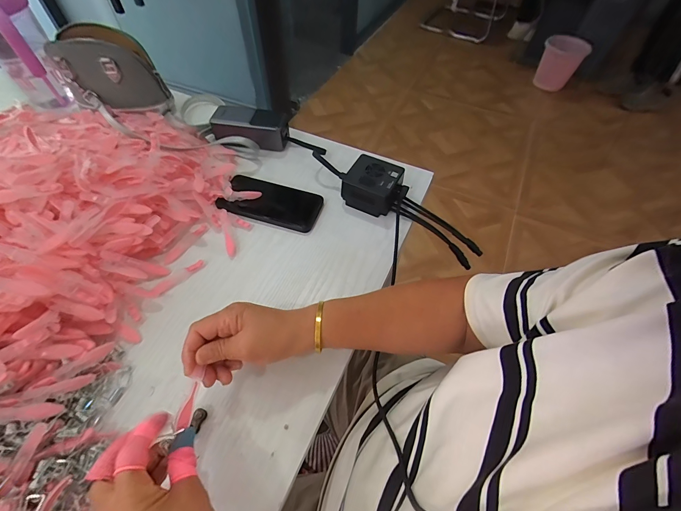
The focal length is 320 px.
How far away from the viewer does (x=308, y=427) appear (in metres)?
0.336

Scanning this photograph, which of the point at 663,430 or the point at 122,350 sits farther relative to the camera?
the point at 122,350

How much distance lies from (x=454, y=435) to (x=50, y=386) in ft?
1.260

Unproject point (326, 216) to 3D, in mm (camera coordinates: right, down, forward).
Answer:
(-22, -61, 503)

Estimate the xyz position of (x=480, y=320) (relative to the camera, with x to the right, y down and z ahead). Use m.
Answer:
(0.146, 0.068, 0.334)

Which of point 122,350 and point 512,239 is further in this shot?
point 512,239

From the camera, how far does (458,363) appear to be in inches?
11.91

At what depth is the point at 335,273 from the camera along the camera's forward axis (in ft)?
1.433

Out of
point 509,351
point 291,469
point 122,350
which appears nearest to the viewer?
point 509,351

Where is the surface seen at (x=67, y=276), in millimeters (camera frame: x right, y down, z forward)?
(-309, 23, 362)

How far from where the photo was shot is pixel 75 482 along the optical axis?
29.3 centimetres

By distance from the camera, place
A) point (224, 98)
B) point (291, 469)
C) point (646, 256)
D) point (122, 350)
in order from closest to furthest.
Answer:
point (646, 256) → point (291, 469) → point (122, 350) → point (224, 98)

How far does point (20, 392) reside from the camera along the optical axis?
0.312 meters

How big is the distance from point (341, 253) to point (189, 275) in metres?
0.208

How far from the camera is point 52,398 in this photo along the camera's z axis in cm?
31.7

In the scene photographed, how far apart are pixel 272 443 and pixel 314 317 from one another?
0.434 feet

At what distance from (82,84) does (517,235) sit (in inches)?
68.59

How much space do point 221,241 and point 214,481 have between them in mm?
290

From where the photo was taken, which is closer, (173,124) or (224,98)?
(173,124)

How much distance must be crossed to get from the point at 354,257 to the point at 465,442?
264 millimetres

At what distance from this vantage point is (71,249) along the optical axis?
0.375 metres

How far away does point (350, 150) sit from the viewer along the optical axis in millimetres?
596

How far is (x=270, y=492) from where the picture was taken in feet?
0.985
